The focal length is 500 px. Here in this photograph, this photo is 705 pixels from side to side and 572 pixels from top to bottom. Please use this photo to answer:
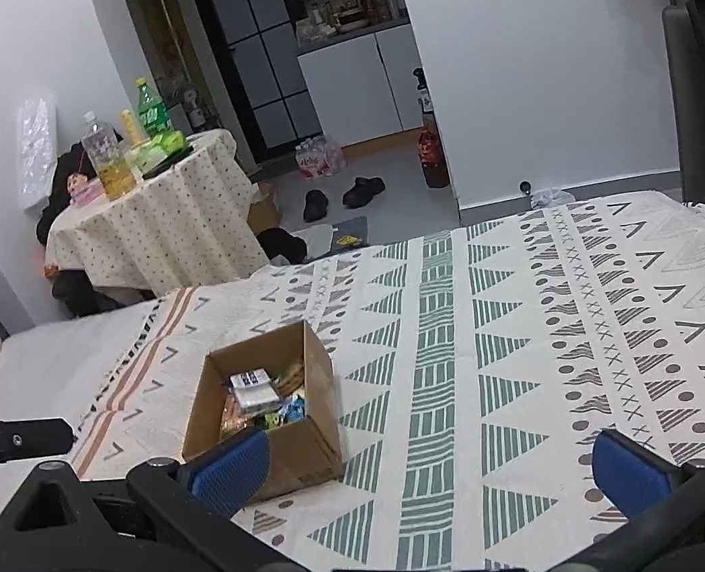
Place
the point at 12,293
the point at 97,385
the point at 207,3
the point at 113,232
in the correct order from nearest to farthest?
1. the point at 97,385
2. the point at 113,232
3. the point at 12,293
4. the point at 207,3

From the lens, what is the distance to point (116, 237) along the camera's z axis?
1.133 m

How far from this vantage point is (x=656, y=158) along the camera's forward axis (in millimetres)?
1606

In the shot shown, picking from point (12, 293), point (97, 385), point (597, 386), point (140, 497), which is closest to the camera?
point (140, 497)

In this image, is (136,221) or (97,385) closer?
(97,385)

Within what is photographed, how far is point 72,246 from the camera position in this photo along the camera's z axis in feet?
3.761

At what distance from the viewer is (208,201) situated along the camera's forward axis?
4.117 feet

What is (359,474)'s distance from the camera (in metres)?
0.523

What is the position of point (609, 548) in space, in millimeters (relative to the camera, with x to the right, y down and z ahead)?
(34, 37, 55)

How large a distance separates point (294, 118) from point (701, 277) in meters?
3.338

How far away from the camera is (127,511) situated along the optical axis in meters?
0.082

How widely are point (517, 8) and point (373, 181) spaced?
115.1 centimetres

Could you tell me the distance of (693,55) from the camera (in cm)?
66.3

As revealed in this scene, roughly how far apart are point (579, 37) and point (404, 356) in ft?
4.593

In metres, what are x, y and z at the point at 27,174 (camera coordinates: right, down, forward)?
(-1.360, -0.466, 1.710)

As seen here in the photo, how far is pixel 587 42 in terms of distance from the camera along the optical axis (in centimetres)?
143.5

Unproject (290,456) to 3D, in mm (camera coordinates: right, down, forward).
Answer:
(-68, 176, 499)

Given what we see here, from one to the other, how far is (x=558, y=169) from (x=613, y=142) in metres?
0.237

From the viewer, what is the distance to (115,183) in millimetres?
1121

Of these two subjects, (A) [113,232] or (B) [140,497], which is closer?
(B) [140,497]

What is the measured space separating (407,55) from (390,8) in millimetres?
540

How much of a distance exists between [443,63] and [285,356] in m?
1.319
